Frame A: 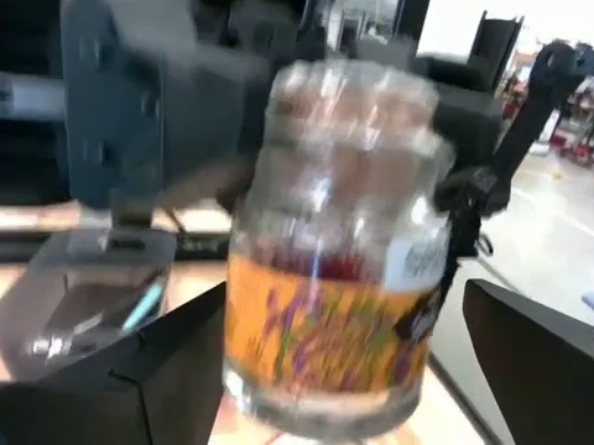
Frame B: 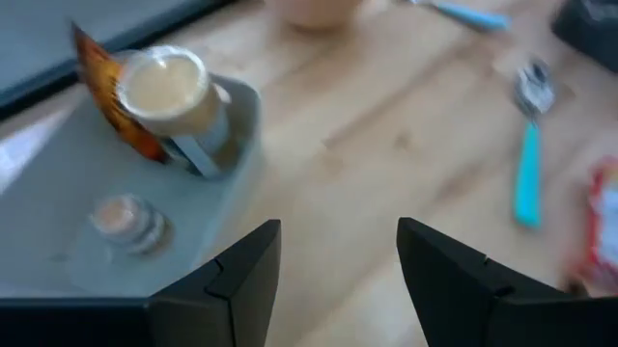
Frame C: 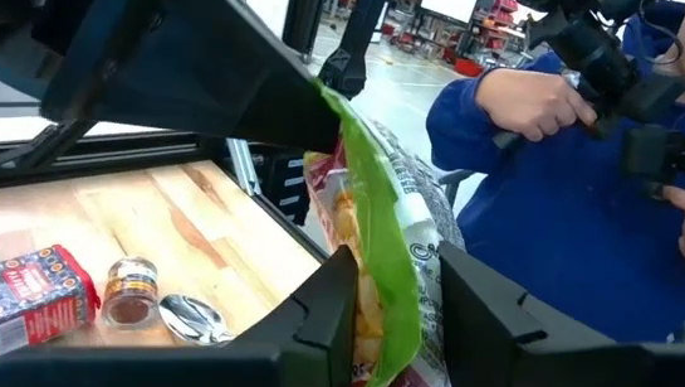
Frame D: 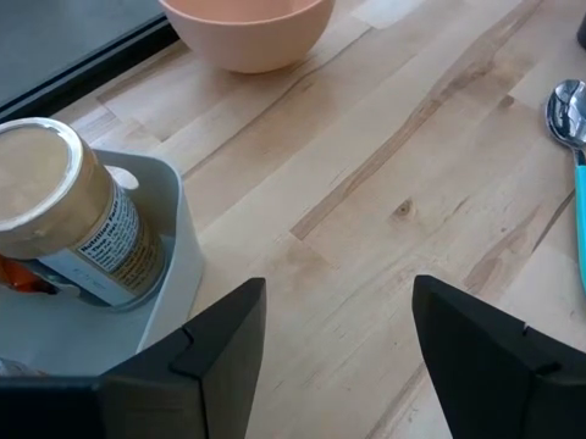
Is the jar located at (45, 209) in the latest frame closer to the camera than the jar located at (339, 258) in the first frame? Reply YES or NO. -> NO
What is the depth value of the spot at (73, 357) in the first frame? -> approx. 38.1 centimeters
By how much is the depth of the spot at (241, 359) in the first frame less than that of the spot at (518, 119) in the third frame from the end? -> 26.1 centimeters
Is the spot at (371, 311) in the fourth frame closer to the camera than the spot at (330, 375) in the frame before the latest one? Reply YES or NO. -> NO
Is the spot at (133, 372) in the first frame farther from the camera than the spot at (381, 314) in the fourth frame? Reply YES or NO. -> NO
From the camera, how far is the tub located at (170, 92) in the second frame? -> approx. 20.4 centimeters
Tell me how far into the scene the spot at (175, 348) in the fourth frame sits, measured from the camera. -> approx. 6.7 centimeters
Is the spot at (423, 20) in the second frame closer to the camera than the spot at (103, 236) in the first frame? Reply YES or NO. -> YES
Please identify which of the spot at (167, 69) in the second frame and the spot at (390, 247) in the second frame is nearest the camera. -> the spot at (167, 69) in the second frame
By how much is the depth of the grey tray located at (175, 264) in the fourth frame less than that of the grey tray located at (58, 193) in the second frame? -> 4.1 centimeters
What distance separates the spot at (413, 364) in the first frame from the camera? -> approx. 7.1 centimeters
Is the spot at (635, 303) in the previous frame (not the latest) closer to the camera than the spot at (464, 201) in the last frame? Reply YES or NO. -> NO
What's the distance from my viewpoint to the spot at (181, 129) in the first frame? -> approx. 7.0 centimeters
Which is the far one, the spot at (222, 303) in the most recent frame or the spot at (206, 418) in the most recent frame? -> the spot at (222, 303) in the most recent frame
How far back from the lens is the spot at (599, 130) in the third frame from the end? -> approx. 33.0 centimeters
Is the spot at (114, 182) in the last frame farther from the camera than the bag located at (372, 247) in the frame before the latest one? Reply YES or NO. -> YES
